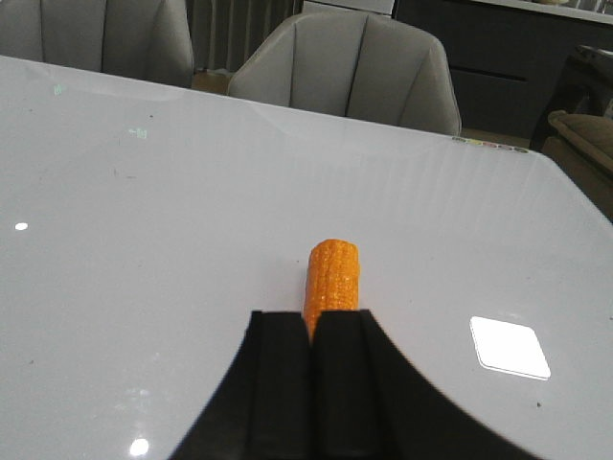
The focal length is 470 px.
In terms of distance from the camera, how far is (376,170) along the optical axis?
2.222 ft

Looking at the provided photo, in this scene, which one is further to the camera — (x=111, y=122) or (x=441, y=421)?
(x=111, y=122)

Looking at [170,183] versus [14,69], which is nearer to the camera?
[170,183]

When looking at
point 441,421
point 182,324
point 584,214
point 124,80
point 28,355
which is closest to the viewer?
point 441,421

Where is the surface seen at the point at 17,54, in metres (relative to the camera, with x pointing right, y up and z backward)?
(-0.641, 0.369, -1.066)

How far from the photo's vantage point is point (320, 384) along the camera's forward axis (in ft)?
0.292

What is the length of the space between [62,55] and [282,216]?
896 millimetres

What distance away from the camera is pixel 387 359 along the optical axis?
0.090 metres

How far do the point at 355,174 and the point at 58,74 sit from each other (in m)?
0.579

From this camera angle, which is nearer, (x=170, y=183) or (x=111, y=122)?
(x=170, y=183)

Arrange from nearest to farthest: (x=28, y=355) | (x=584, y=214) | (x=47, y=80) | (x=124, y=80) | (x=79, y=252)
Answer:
(x=28, y=355), (x=79, y=252), (x=584, y=214), (x=47, y=80), (x=124, y=80)

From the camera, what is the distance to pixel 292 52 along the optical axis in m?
0.995

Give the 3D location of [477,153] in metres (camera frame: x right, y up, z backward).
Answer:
(0.298, 0.112, -0.812)

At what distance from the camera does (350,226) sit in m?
0.520

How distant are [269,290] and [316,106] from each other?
0.690 metres

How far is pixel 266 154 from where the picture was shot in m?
0.666

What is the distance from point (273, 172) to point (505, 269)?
30.1 cm

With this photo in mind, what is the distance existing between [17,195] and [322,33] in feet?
2.347

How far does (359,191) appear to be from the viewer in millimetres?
607

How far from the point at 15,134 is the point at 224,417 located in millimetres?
649

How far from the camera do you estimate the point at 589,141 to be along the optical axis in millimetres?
1395

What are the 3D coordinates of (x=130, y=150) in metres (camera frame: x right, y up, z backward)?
(-0.222, 0.087, -0.608)

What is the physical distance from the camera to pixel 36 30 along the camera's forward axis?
42.74 inches
